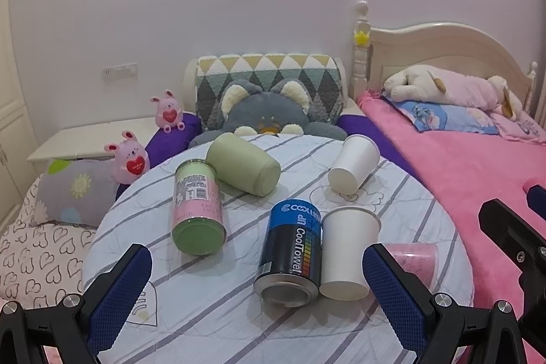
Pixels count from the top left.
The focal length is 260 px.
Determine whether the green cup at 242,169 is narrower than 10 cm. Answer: Yep.
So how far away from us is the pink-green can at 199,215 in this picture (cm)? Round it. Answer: 28 cm.
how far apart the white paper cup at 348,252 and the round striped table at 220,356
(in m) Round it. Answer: 0.16 m.
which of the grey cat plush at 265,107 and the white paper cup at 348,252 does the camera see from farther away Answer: The grey cat plush.
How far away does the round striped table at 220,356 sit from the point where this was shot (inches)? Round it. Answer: 8 in.
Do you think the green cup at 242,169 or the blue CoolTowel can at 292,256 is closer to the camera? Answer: The blue CoolTowel can.
